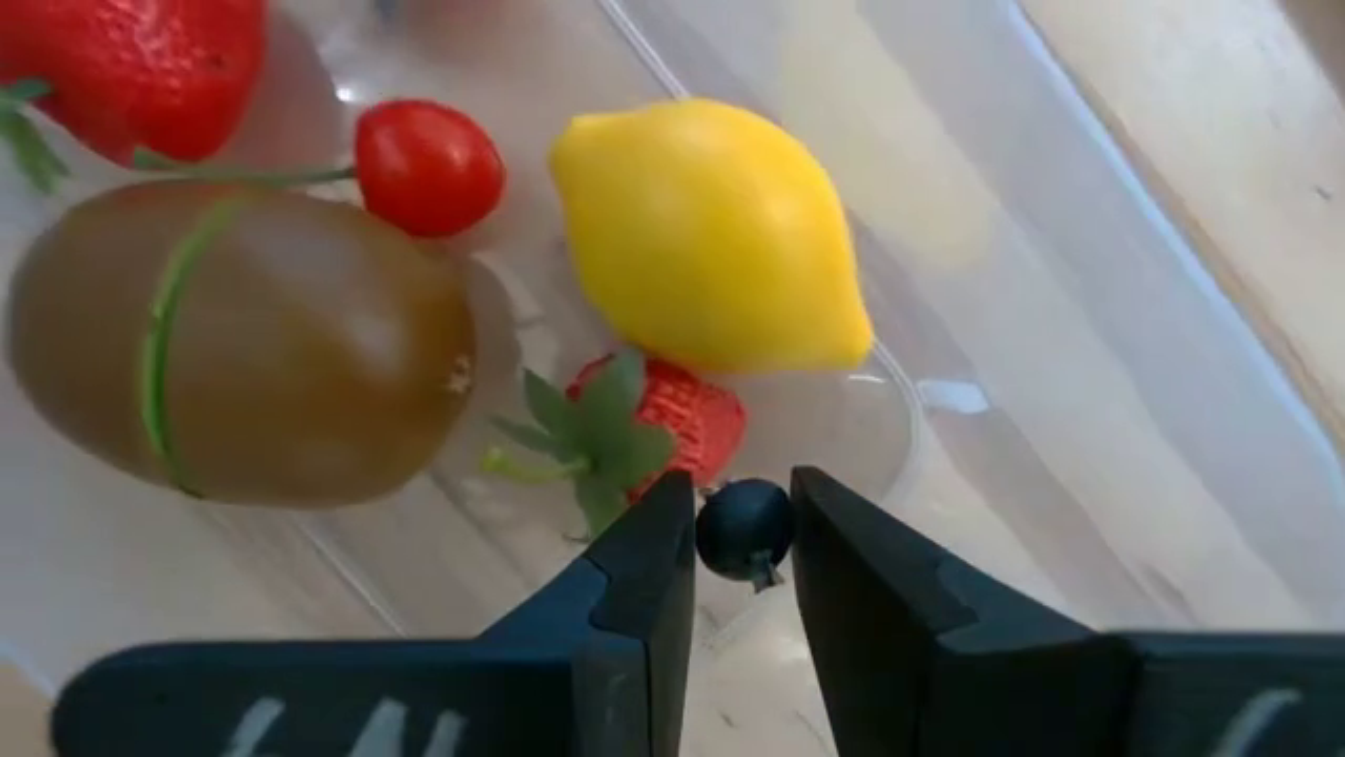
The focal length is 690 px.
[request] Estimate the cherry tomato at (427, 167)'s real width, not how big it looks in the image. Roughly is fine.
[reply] approximately 25 mm
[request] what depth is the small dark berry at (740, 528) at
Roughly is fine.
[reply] approximately 96 mm
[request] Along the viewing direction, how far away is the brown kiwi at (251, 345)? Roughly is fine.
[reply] approximately 100 mm
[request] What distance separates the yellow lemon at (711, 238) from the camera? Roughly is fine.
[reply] approximately 103 mm
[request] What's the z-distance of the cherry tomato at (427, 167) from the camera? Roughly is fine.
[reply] approximately 116 mm
